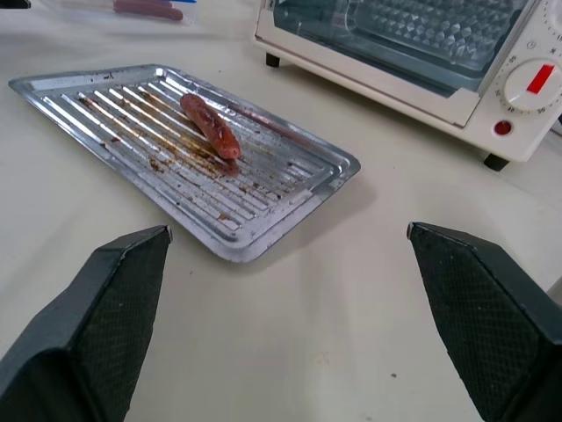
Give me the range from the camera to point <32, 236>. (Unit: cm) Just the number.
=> 16.2
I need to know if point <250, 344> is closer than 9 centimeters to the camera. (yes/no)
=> No.
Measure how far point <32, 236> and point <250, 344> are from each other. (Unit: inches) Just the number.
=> 4.5
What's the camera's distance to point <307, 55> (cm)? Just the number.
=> 39.5
